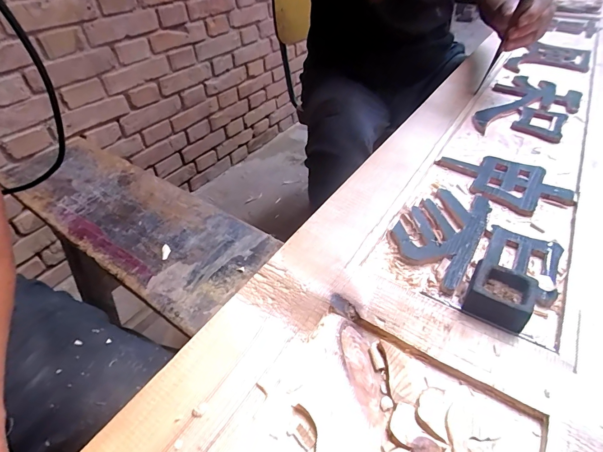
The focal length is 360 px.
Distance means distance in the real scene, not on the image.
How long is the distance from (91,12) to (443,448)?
121.2 cm

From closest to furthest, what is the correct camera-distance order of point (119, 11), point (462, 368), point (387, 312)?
point (462, 368) → point (387, 312) → point (119, 11)

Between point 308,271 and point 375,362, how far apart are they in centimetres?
10.0

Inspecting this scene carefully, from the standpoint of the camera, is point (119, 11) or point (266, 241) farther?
point (119, 11)

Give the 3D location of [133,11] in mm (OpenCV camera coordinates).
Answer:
(-501, -638, 1060)

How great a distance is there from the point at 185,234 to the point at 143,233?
5.3 cm

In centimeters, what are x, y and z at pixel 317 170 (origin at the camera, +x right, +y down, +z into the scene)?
(3.5, -12.4, 79.7)

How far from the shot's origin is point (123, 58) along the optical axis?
1.06 metres

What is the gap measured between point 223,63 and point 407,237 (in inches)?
51.11

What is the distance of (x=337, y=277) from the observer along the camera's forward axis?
1.079ft

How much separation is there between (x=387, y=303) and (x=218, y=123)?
4.315 feet

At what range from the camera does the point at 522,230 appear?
387mm

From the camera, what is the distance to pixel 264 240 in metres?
0.43

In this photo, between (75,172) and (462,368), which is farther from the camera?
(75,172)

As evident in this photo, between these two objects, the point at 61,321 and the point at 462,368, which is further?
the point at 61,321

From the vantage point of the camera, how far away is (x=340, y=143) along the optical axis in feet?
2.28

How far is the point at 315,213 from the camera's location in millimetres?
395

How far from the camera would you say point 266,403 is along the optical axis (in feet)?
0.82

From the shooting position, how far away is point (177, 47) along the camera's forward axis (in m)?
1.22

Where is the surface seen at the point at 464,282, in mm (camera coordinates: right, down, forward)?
(153, 53, 336)

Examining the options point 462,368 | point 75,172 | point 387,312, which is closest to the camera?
point 462,368

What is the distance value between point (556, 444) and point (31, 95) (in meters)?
1.18

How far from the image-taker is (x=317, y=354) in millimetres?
282
